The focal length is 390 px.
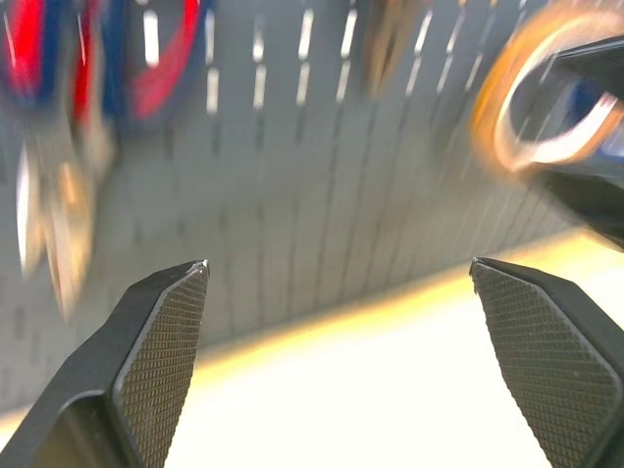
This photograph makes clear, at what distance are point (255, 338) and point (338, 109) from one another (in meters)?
0.184

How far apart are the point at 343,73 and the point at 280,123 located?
0.149ft

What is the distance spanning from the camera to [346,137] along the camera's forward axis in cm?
24.5

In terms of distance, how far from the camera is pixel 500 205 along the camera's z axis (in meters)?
0.365

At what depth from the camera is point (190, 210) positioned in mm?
229

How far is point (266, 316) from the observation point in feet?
1.033

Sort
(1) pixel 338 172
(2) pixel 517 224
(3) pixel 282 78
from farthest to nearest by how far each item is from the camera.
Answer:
(2) pixel 517 224 > (1) pixel 338 172 > (3) pixel 282 78

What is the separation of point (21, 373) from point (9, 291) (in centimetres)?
7.4

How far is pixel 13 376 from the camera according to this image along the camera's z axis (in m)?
0.250

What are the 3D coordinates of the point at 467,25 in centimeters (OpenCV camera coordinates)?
(9.4, -12.6, 23.0)

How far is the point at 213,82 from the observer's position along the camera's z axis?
0.623 feet

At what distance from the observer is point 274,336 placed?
0.306 meters

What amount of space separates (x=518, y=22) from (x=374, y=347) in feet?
0.806

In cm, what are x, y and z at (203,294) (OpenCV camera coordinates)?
(-2.8, 1.6, 10.0)

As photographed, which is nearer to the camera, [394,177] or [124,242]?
[124,242]

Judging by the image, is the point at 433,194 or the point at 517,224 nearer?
the point at 433,194

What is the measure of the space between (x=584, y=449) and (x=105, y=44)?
196 millimetres

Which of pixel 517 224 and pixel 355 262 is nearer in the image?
pixel 355 262

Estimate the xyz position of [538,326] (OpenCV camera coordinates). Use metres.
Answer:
(0.045, 0.019, 0.077)

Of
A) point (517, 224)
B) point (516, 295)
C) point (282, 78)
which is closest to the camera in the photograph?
point (516, 295)

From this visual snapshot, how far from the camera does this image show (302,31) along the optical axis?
0.192 m

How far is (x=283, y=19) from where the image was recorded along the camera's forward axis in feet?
0.609

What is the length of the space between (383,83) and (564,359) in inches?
7.79
